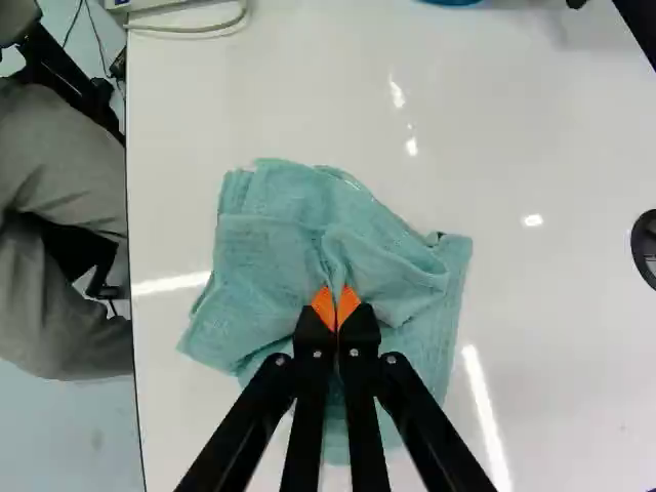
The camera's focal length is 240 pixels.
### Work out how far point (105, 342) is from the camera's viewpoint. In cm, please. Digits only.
47.7

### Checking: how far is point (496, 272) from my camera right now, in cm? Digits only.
21.5

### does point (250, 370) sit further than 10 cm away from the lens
yes

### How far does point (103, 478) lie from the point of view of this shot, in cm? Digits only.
83.1

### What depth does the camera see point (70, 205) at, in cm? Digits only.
43.2

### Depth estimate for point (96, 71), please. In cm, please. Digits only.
117.2

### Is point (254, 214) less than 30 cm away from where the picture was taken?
yes

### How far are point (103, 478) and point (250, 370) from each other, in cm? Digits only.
124.2

